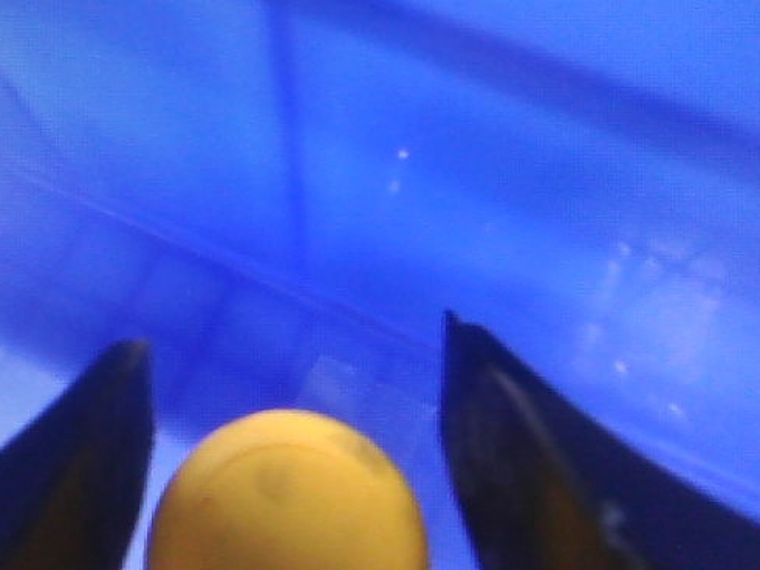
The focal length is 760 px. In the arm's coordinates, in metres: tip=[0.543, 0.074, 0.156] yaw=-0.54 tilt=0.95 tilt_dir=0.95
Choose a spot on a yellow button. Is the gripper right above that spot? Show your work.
Yellow button: at (284, 488)
Spot straight below the gripper: (301, 389)
Gap right in the image ≈ -0.003 m
Gap up in the image ≈ -0.015 m
Image right, in the arm's axes = (cos(yaw), sin(yaw)) = (cos(-0.54), sin(-0.54)) = (0.858, -0.514)
Image up, in the arm's axes = (-sin(yaw), cos(yaw)) = (0.514, 0.858)
Move = gap right * image right + gap up * image up = -0.003 * (0.858, -0.514) + (-0.015) * (0.514, 0.858) = (-0.010, -0.011) m
New position = tip + move = (0.543, 0.074) + (-0.010, -0.011) = (0.533, 0.063) m
Distance to move = sqrt((-0.010)^2 + (-0.011)^2) = 0.015 m
Lined up (within 0.02 m)? 0.015 < 0.02, so yes
